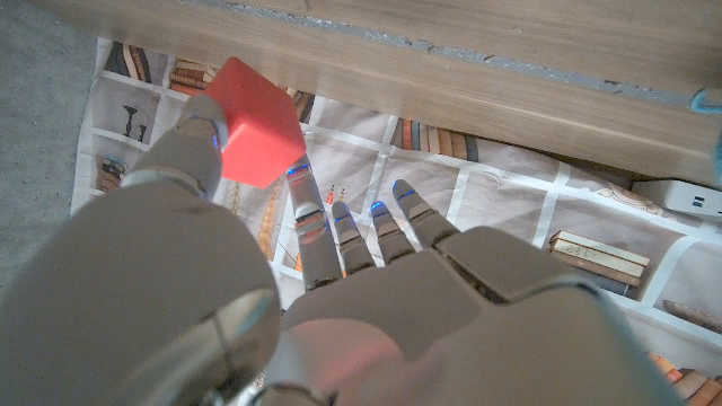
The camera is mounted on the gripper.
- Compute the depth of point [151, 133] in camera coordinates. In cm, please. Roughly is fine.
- 67 cm.
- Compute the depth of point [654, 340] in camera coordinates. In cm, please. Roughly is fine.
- 43 cm.
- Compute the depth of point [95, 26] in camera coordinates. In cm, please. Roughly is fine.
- 58 cm.
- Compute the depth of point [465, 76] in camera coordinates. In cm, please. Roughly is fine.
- 30 cm.
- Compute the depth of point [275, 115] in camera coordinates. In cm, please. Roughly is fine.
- 13 cm.
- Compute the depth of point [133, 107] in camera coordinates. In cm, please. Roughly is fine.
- 69 cm.
